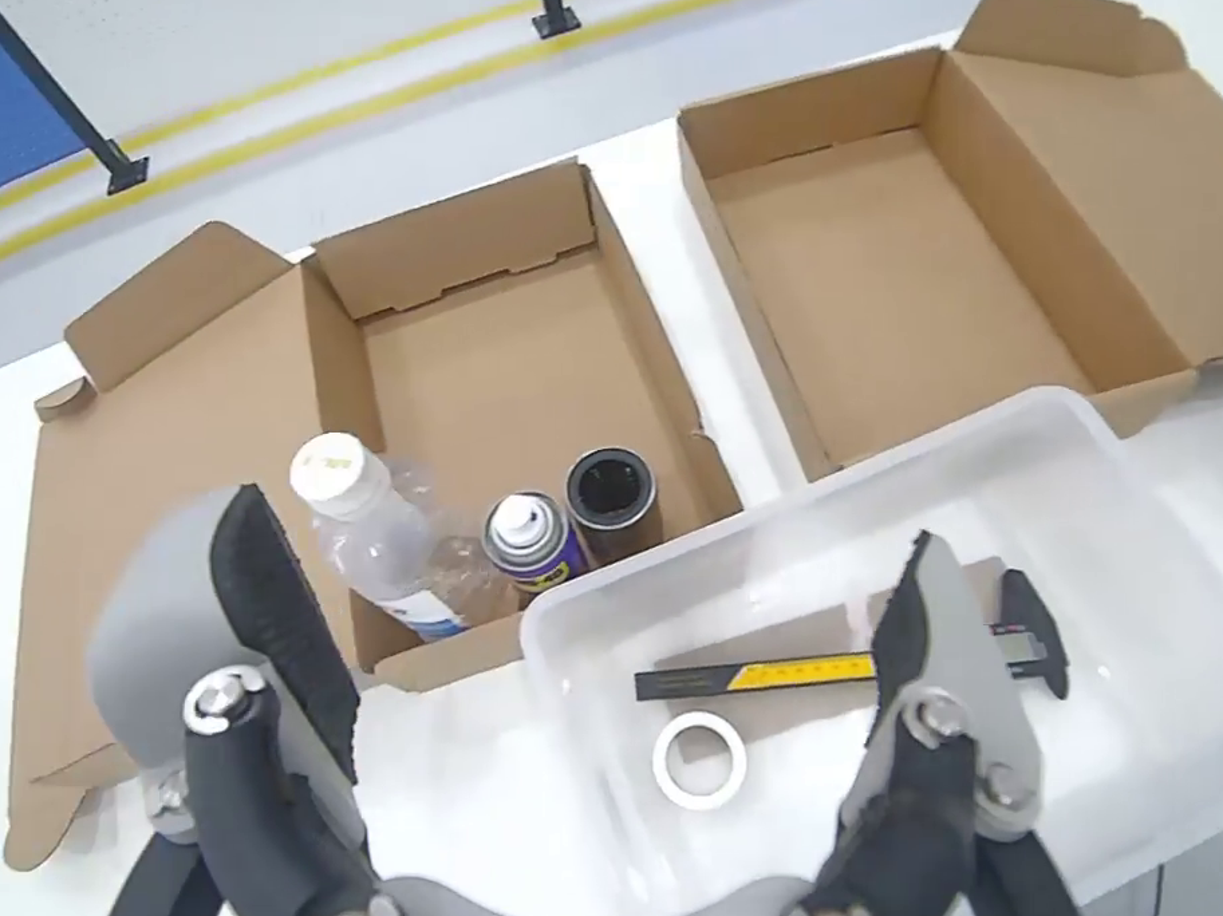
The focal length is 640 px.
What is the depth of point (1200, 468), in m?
0.39
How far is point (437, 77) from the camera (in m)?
1.99
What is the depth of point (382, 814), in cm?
36.3
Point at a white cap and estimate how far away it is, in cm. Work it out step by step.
Position in the image: (336, 476)
Edge pixels: (305, 444), (367, 505)
Size in the image = √((367 − 305)² + (505 − 444)²) = 87 px
Physical size ≈ 3.3 cm
Depth = focal length × physical size ÷ size in the image = 640 × 3.3 ÷ 87 = 24.3 cm
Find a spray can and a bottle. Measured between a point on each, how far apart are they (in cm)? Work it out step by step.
Spray can: at (533, 544), depth ≈ 30.8 cm
Bottle: at (385, 535), depth ≈ 26.6 cm
Difference across the image ≈ 5.7 cm
Depth difference = 30.8 − 26.6 = 4.2 cm
Distance = √(difference across the image² + depth difference²) = √(5.7² + 4.2²) = 7.1 cm
